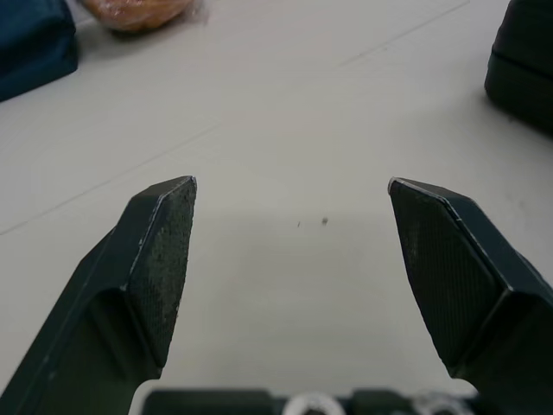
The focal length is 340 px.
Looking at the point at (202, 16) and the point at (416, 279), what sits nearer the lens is the point at (416, 279).
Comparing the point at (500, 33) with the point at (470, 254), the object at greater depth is the point at (500, 33).
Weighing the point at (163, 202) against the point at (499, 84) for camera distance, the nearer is the point at (163, 202).
